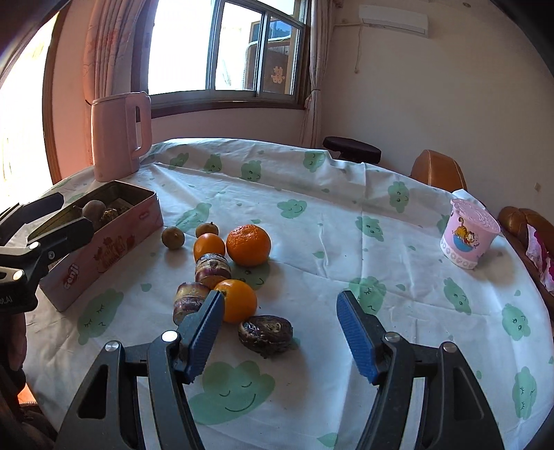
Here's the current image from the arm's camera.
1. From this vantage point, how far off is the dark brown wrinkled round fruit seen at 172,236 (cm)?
21.7
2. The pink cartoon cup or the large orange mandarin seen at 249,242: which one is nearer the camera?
large orange mandarin
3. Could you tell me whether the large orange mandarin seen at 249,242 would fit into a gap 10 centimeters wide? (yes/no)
Yes
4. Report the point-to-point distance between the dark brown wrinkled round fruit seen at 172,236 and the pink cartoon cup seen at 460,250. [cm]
39.7
